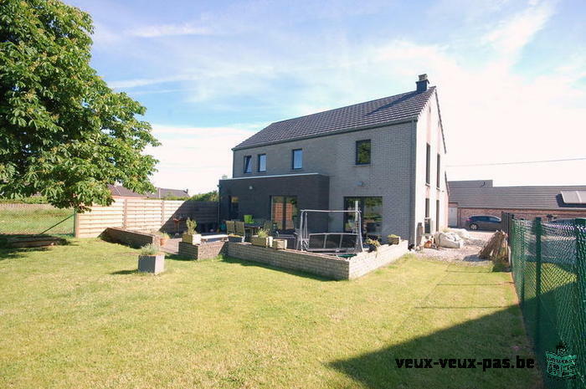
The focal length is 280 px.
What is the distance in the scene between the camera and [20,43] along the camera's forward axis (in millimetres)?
8148

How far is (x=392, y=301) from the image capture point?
620 centimetres

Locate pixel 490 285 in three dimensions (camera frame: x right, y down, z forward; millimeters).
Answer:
(5382, 2480, 7688)

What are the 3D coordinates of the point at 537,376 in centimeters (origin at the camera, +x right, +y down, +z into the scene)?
(308, 229, 356)

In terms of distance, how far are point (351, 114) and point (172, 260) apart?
43.3ft

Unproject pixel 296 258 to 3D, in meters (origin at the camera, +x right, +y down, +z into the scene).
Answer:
(0.12, 1.96, 8.73)

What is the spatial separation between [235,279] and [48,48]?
889 centimetres

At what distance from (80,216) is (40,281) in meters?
8.20

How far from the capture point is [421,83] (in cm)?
1612

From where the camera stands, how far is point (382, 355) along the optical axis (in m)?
3.92

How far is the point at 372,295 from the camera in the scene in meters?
6.53

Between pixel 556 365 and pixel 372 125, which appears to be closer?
pixel 556 365

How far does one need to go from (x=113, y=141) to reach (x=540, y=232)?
1226cm

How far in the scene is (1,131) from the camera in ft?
25.8

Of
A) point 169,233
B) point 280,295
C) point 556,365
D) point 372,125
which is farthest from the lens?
point 169,233

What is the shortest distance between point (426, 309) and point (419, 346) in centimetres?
179

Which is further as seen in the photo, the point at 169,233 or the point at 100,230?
the point at 169,233

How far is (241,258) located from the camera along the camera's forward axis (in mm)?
10273

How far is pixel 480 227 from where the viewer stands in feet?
96.1

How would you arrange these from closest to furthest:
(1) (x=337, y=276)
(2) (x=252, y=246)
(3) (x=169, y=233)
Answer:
(1) (x=337, y=276) → (2) (x=252, y=246) → (3) (x=169, y=233)

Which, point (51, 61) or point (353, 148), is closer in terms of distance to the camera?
point (51, 61)

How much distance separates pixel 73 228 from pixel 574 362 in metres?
18.9

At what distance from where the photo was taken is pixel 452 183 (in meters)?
41.3
